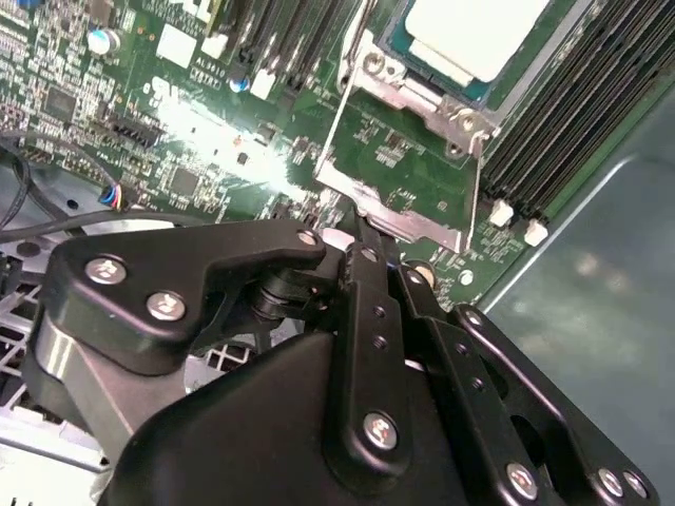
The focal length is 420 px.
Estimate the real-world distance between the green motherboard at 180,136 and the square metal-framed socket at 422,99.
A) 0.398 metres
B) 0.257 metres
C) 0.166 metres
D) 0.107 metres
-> D
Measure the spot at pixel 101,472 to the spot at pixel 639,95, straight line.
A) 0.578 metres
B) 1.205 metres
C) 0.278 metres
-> C
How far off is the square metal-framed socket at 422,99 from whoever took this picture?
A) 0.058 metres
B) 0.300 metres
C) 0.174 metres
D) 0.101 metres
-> C
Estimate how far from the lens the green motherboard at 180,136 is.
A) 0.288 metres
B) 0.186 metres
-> B
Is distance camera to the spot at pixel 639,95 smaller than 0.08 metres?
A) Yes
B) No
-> B
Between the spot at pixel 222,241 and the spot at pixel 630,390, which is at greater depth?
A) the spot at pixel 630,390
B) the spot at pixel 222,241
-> A
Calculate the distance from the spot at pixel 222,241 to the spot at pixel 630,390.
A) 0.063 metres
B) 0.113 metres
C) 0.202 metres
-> C
